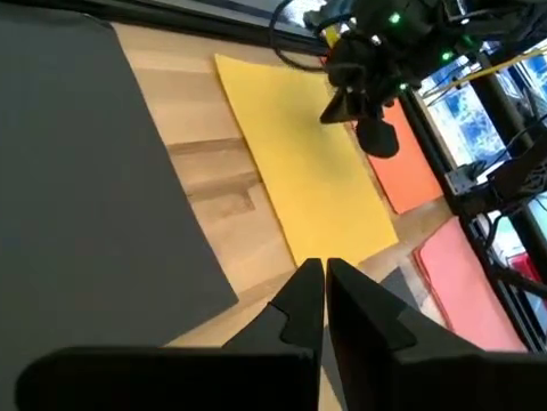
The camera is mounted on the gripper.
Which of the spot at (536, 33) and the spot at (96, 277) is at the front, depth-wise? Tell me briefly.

The spot at (96, 277) is closer.

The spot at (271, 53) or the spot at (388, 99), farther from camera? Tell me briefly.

Looks like the spot at (271, 53).

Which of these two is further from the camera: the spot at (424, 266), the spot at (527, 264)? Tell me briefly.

The spot at (527, 264), it's more distant.

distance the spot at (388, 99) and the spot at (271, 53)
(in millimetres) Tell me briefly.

Around 199 mm, point to point.

